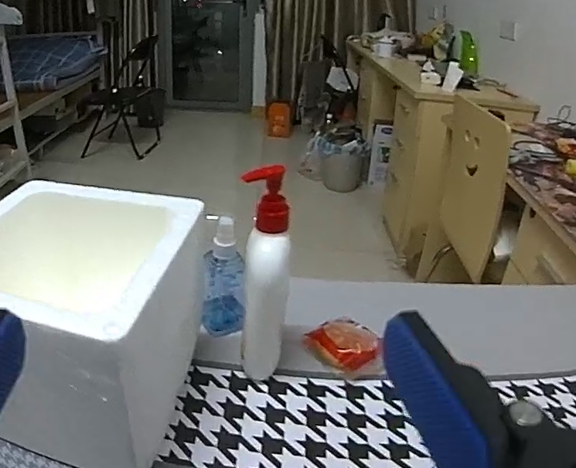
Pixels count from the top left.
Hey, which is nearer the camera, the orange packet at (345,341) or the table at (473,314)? the orange packet
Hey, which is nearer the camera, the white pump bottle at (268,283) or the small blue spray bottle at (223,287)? the white pump bottle
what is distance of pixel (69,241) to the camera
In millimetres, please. 399 millimetres
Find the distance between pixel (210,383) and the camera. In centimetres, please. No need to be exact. 42 centimetres
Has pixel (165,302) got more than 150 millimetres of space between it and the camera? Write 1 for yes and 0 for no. 1
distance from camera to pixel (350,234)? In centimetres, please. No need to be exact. 226 centimetres
